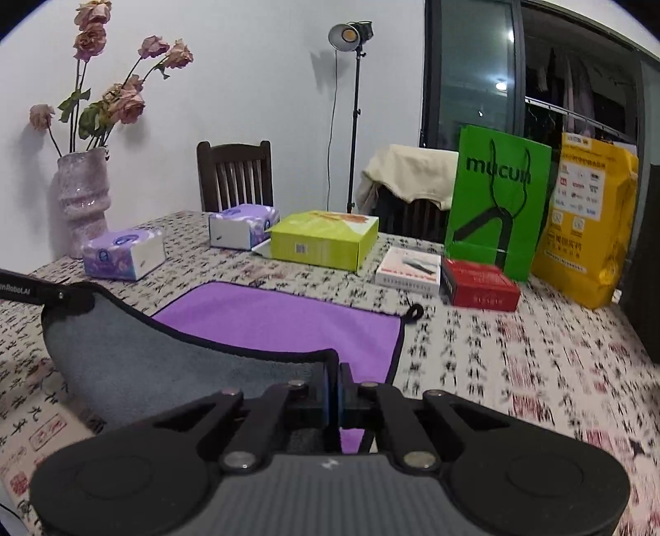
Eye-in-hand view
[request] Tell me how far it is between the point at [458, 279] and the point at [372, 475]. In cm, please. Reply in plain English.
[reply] Roughly 40.7cm.
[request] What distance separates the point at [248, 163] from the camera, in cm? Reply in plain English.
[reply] I'd estimate 117.4cm.
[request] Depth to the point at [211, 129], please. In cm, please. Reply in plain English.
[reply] Roughly 94.6cm from the viewpoint.
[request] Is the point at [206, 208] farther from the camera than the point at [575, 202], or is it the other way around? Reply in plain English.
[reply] The point at [206, 208], by depth.
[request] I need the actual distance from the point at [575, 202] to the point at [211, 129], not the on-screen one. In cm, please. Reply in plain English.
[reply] Roughly 113.0cm.
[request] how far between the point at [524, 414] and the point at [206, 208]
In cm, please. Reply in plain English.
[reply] Looks like 110.8cm.
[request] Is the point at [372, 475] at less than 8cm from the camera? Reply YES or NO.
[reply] YES
